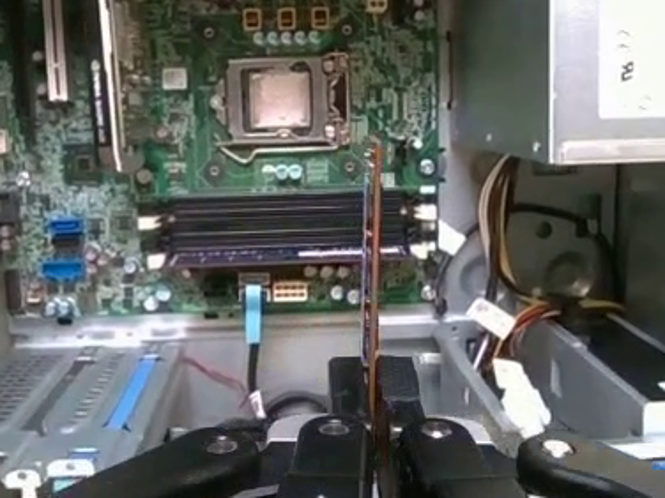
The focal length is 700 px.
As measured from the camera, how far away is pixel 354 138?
1.264 ft

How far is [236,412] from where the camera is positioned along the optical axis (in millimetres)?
425

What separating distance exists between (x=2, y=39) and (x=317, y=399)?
271 millimetres

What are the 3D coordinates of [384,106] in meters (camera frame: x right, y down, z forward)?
(0.029, -0.079, 0.382)

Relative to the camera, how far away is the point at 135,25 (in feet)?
1.077

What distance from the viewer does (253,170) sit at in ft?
1.263

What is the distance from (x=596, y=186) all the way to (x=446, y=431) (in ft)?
1.045

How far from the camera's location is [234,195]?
0.381 m

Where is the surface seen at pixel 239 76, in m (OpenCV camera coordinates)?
(-0.050, -0.093, 0.369)

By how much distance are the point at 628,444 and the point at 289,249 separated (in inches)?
7.44

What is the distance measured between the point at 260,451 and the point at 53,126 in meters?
0.304

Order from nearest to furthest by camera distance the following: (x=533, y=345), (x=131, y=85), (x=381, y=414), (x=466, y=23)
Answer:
(x=381, y=414)
(x=131, y=85)
(x=466, y=23)
(x=533, y=345)

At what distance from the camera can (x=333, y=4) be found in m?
0.369

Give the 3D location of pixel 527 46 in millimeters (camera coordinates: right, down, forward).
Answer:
(75, -78, 264)

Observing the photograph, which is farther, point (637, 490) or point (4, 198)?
point (4, 198)

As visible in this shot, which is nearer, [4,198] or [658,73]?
[658,73]

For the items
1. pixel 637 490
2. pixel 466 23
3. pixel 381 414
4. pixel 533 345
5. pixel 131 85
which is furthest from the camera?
pixel 533 345

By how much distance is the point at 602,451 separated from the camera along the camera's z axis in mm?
116

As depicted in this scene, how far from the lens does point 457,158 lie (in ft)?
1.312

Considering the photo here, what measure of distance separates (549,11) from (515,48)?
0.126 feet

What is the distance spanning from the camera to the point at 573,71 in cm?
24.4

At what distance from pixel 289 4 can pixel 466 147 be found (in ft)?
0.419
